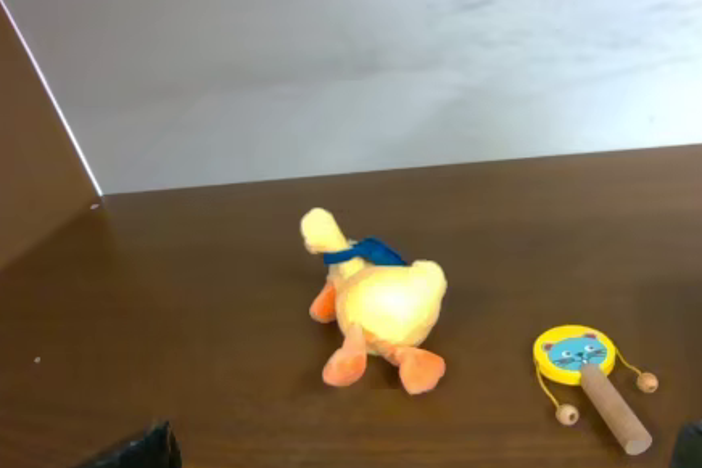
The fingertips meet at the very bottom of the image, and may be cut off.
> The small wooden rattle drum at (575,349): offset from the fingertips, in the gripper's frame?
You'd move 9.2 cm to the right, 11.9 cm down and 20.3 cm forward.
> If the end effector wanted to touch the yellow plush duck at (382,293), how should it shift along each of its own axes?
Measured from the fingertips in the gripper's own frame, the yellow plush duck at (382,293) lies 3.0 cm to the left, 9.0 cm down and 22.5 cm forward.
